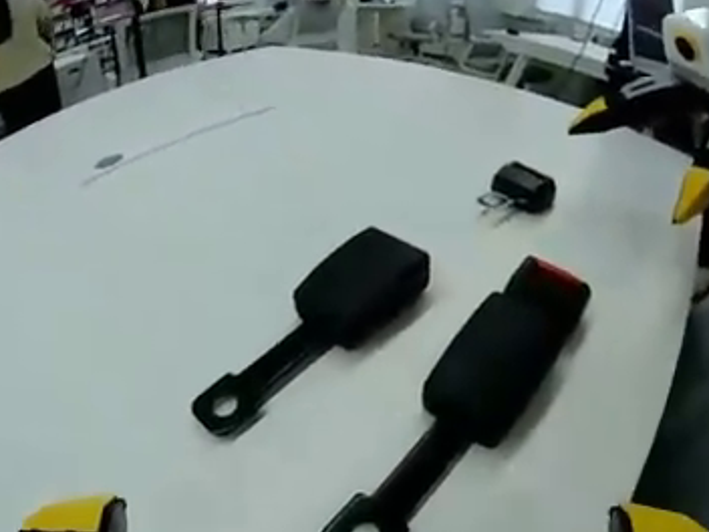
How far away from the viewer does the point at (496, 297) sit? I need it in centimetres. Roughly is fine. The camera is 22 cm from the point at (496, 297).
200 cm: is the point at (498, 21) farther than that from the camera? Yes
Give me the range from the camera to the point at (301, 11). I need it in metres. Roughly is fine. Roughly 2.88 m from the viewpoint.
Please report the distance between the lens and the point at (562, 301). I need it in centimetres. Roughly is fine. Maybe 22 cm.
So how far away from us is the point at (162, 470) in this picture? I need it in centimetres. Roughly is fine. About 17 cm from the camera.
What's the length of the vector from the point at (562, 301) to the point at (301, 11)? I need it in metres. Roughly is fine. roughly 3.36 m
